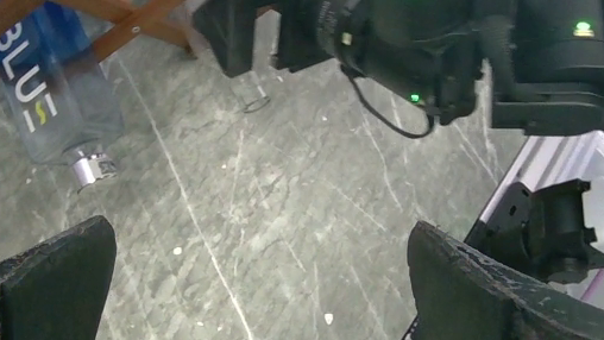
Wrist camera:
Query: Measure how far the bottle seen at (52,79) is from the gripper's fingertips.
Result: The distance from the fingertips to the bottle seen at (52,79) is 11.8 in.
